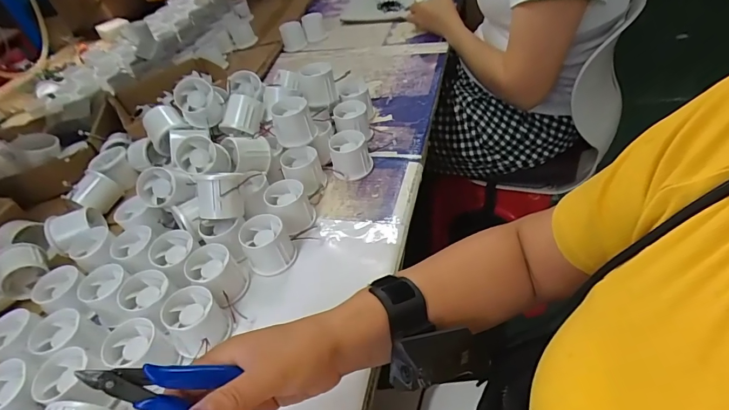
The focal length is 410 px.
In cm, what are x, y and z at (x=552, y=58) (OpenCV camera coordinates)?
(30.2, -23.6, 65.4)

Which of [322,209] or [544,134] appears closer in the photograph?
[322,209]

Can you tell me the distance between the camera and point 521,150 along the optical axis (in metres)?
0.810

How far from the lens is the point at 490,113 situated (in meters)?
0.814

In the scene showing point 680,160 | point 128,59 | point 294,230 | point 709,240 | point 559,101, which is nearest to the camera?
point 709,240

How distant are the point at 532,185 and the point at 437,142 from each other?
223mm

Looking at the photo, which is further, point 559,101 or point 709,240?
point 559,101

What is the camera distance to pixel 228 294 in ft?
1.481

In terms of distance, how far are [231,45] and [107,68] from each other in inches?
10.96

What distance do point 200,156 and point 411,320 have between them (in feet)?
1.129

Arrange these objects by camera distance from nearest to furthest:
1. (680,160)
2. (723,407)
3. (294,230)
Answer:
(723,407) → (680,160) → (294,230)

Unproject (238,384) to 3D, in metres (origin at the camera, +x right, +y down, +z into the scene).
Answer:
(-0.072, 0.103, 0.233)

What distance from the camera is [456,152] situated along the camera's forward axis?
2.782 feet

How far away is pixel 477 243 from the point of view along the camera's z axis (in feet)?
1.235

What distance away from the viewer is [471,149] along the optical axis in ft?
2.714

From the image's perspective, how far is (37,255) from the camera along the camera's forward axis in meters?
0.525

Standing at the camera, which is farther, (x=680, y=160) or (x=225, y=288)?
(x=225, y=288)

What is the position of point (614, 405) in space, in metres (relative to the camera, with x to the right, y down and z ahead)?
(0.122, 0.098, 0.198)

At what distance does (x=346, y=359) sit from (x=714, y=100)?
270 millimetres

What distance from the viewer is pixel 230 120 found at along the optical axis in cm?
59.8

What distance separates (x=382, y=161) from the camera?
1.956 feet

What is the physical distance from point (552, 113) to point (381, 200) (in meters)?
0.454

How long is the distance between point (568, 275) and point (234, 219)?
36.4 centimetres
